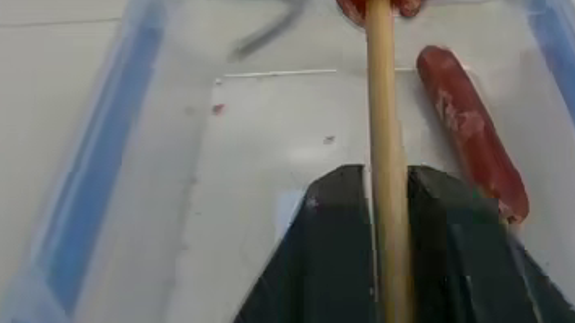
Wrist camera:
Q1. If you cut the photo in half but wanted to keep the sausage seen at [489, 169], which half would you throw away, right or left?
A) left
B) right
A1. A) left

Q2. In a top-bottom mirrored copy of this photo, which side shows the sausage seen at [489, 169], left or right?
A) left
B) right
A2. B) right

